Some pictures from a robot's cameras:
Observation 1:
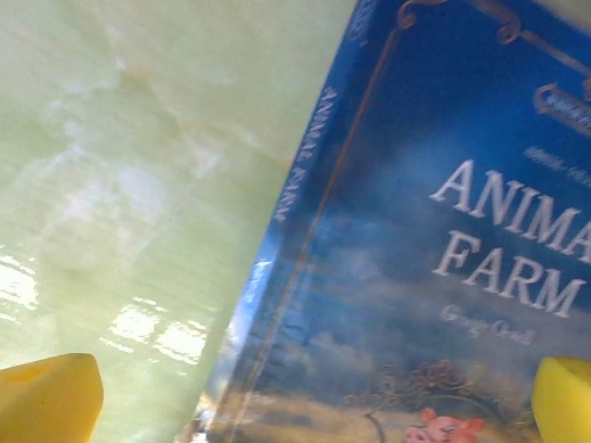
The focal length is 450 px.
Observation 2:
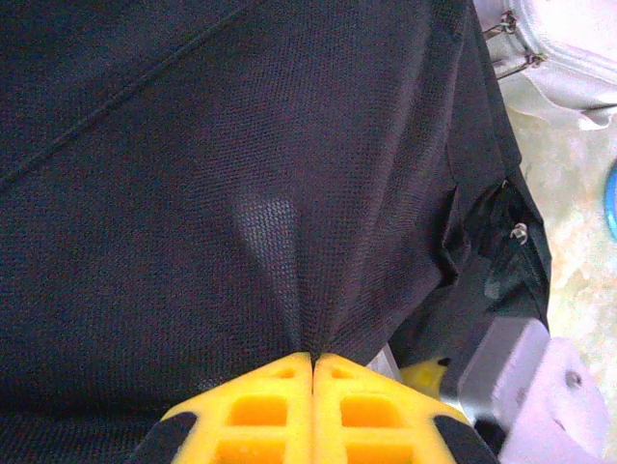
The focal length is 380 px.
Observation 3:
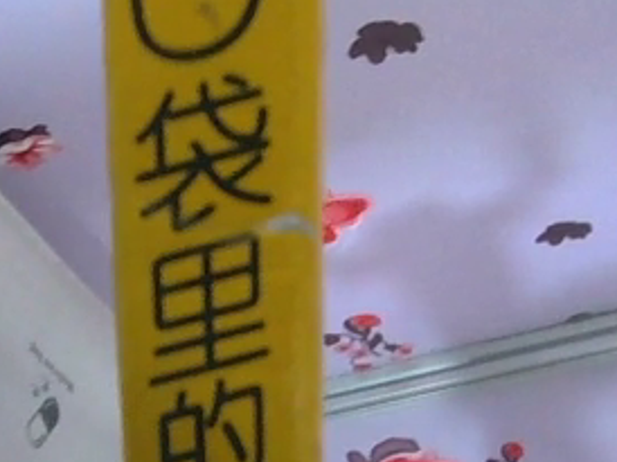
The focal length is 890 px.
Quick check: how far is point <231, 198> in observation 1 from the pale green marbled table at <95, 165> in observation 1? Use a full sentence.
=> In the real scene, point <231, 198> in observation 1 and the pale green marbled table at <95, 165> in observation 1 are separated by 3 cm, point to point.
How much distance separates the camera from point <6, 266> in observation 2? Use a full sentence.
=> Point <6, 266> in observation 2 sits 9 cm from the camera.
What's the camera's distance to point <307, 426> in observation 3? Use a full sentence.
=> The camera is separated from point <307, 426> in observation 3 by 5 cm.
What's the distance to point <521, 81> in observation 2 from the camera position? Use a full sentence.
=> The camera is separated from point <521, 81> in observation 2 by 27 cm.
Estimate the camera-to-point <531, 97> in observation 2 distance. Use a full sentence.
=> Point <531, 97> in observation 2 sits 29 cm from the camera.
